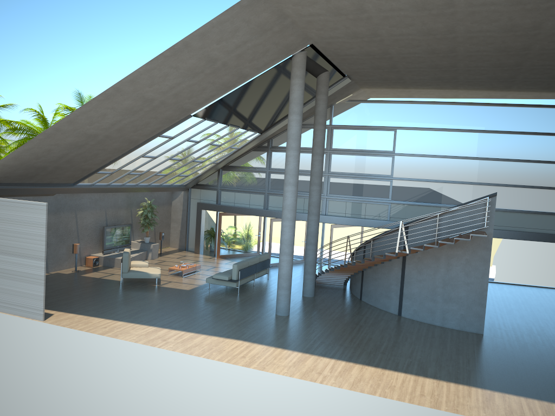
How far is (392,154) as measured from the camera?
17816 millimetres

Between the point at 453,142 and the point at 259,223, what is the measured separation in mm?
8941

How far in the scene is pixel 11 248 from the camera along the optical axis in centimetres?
1141

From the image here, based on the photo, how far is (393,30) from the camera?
10.8 metres

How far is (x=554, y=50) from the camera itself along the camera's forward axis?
11542 millimetres

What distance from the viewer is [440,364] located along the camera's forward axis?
396 inches

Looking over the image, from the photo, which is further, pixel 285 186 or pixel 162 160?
pixel 162 160

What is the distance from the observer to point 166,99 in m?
11.9

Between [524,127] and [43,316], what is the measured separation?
16.1 metres

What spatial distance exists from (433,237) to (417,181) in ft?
17.4

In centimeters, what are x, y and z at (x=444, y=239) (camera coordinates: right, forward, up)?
(412, 1189, -78)

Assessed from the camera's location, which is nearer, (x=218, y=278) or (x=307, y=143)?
(x=218, y=278)

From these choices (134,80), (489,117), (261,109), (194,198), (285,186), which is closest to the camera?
(134,80)

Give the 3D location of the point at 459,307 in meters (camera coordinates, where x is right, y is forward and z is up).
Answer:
(4.72, 12.47, -2.59)

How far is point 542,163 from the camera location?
16.8 metres

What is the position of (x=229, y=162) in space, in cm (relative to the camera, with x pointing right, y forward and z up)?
(-205, 2050, 193)

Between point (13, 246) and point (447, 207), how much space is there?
1385cm

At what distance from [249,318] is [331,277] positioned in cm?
411

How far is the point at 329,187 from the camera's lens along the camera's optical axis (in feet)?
61.3

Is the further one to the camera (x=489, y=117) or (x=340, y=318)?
(x=489, y=117)

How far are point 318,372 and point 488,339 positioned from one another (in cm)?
519

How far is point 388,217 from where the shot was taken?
18.0 metres

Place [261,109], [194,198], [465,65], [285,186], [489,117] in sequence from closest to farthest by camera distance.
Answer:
[285,186] → [465,65] → [261,109] → [489,117] → [194,198]
